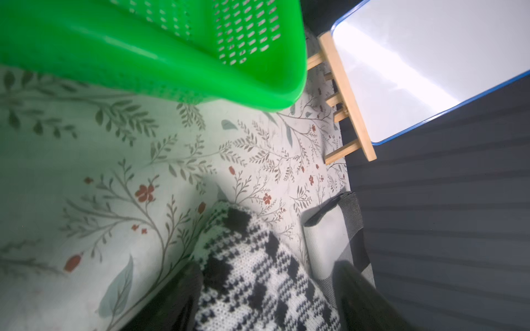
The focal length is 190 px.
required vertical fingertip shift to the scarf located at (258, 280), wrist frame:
Down 5cm.
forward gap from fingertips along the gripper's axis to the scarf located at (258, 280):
3cm.
